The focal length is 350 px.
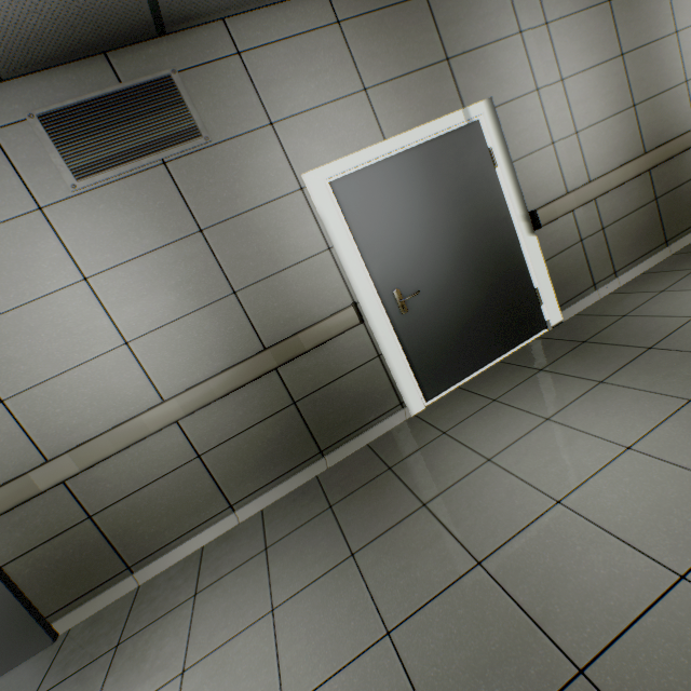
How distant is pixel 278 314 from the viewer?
8.84ft

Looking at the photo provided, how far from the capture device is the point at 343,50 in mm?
2643

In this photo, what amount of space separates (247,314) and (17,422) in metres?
1.64

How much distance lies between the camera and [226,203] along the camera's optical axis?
251cm

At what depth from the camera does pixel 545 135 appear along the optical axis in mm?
3244

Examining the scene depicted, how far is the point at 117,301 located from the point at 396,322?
2.10 m

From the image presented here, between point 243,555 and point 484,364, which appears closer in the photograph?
point 243,555

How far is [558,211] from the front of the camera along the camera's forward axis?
10.9 ft

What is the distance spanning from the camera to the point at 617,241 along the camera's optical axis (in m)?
3.63

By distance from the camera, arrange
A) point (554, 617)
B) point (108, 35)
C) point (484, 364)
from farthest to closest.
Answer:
point (484, 364) > point (108, 35) > point (554, 617)

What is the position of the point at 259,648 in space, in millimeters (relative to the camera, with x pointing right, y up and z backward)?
(-418, -1475, -1683)

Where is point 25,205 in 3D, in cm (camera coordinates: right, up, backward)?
(-202, 88, -218)

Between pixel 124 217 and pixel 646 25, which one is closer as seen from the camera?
pixel 124 217

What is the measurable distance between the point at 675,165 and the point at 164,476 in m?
5.87

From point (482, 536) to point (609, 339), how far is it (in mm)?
2103

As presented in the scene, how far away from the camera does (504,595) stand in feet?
4.65

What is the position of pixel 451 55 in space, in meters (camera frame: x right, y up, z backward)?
(0.89, 2.43, -2.90)

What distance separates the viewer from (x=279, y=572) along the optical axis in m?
2.08

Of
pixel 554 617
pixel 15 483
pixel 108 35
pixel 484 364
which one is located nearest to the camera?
pixel 554 617

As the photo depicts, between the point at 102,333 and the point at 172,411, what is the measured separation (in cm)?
71

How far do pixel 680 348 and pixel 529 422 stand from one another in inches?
45.2

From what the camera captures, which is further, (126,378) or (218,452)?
(218,452)

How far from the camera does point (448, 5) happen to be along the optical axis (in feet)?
9.34
